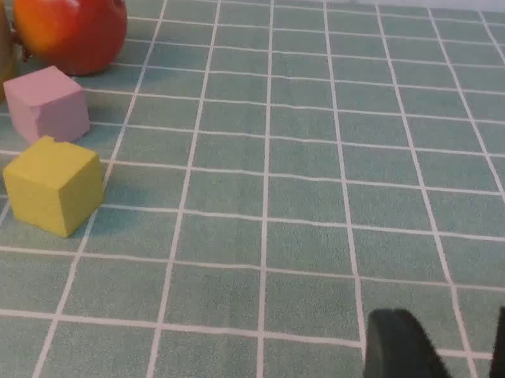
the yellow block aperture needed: 5.4 cm.
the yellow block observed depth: 29.2 cm.
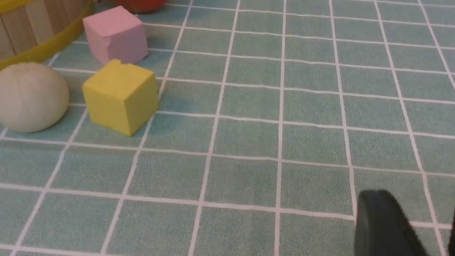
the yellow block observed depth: 29.0 cm.
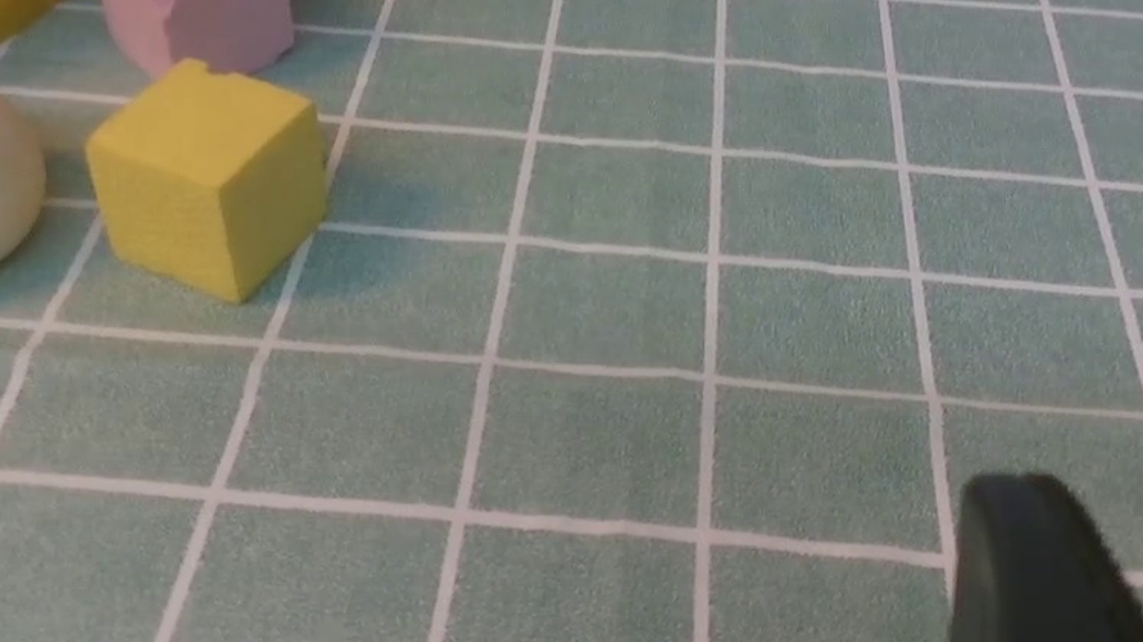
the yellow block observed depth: 29.2 cm.
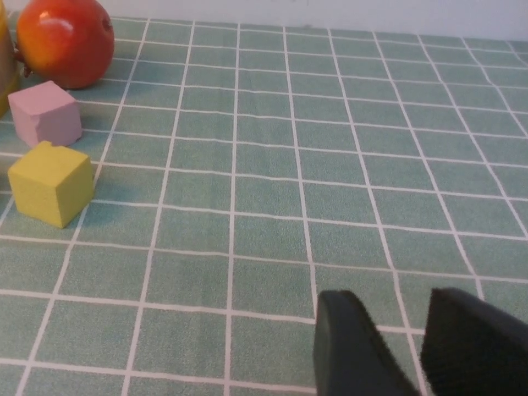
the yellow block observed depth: 29.3 cm.
